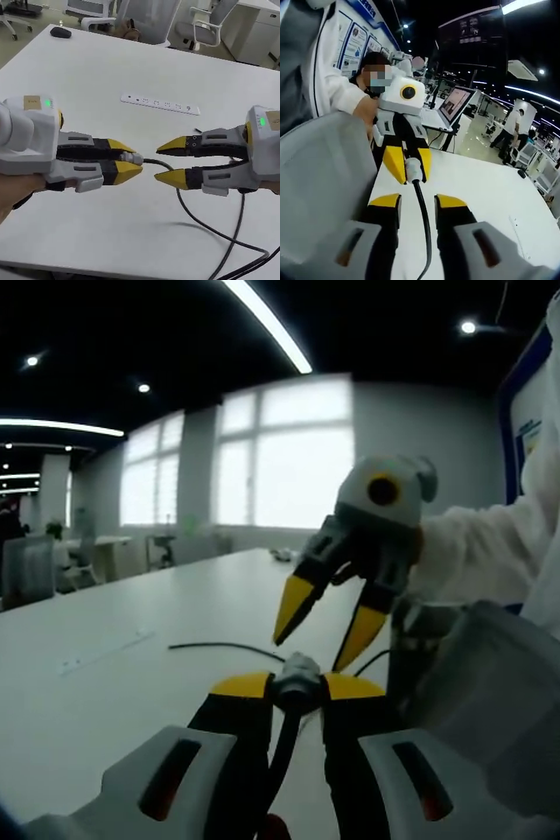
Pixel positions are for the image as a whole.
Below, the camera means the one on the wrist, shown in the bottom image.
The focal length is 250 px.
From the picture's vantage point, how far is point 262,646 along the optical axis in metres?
0.555

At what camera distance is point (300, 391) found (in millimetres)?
2178

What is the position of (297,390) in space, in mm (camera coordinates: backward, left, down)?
(-2189, -153, -1816)

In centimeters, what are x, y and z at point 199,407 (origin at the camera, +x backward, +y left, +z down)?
(-267.5, 109.2, -198.8)

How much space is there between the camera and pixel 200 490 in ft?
9.335

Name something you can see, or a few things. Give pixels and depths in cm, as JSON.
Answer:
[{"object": "gland", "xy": [296, 680], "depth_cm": 9.4}]

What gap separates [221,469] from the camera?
2.696 metres

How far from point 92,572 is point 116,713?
2.474 m

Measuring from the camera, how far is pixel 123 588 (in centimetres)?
91.1

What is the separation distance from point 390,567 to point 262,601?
70.7 centimetres

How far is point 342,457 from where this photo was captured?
7.094 ft

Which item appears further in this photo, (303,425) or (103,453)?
(103,453)

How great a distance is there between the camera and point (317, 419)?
7.142 ft

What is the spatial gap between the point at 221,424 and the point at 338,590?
256.7cm

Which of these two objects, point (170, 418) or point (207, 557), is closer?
point (207, 557)

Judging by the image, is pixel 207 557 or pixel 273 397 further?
pixel 273 397

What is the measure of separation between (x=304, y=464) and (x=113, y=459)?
3.694 metres

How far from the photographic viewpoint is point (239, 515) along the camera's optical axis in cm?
270.2
